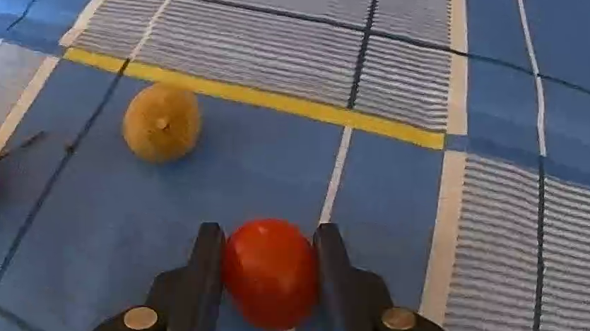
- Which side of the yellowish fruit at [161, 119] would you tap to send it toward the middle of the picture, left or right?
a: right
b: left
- b
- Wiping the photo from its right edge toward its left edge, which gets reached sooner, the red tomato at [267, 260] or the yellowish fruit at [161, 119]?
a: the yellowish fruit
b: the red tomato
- b
